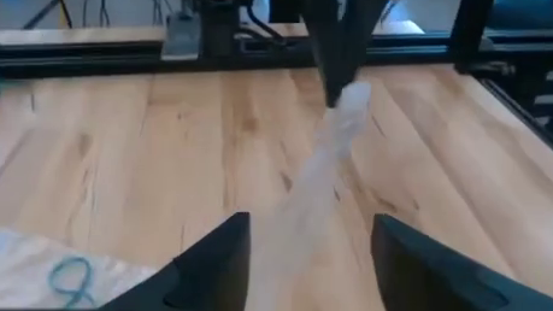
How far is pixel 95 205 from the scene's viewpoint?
0.35 metres

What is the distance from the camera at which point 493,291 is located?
0.06 m

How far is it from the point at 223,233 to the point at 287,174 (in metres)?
0.30

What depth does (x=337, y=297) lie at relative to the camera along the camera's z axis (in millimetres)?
279

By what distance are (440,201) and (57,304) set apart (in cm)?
32.3

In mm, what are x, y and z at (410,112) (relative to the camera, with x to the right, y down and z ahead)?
(164, -52, 481)

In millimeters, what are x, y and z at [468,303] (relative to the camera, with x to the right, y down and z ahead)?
(30, 23, 61)

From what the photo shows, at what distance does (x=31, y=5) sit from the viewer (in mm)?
2979

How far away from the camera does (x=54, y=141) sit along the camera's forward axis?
0.42m

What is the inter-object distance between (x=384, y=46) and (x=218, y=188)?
393 millimetres

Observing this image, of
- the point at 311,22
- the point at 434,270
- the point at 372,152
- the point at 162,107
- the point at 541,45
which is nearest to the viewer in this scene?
the point at 434,270

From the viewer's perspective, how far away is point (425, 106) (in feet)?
1.61

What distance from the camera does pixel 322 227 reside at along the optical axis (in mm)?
332

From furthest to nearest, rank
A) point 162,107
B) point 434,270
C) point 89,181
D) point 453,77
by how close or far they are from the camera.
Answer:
point 453,77
point 162,107
point 89,181
point 434,270

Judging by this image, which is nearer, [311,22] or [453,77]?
[311,22]

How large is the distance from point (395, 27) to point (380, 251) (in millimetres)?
661

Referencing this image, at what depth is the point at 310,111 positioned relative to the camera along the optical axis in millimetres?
479

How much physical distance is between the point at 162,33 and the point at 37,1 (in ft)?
10.09

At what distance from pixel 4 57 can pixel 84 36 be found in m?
0.12

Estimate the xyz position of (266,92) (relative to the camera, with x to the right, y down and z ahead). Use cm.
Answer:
(-1.3, -8.2, 51.2)

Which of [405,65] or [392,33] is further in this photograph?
[392,33]

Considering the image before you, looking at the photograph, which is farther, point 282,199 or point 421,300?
point 282,199

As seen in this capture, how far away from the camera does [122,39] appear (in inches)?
24.24
